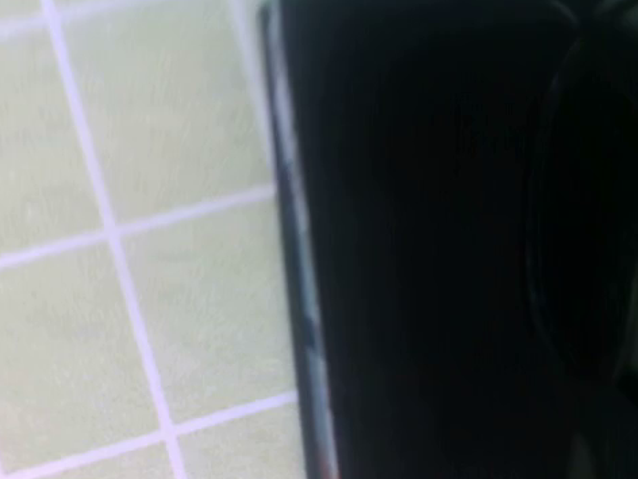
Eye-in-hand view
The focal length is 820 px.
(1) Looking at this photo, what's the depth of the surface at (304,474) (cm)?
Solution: Approximately 19.6 cm.
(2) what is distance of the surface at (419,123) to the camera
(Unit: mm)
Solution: Its depth is about 177 mm.
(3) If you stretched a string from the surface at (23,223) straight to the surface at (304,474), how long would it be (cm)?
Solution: Approximately 8.8 cm.
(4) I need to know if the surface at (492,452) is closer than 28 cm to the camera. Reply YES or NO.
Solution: YES
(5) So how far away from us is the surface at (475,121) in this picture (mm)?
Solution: It's roughly 176 mm from the lens.
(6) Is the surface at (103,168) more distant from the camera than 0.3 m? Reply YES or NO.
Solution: NO
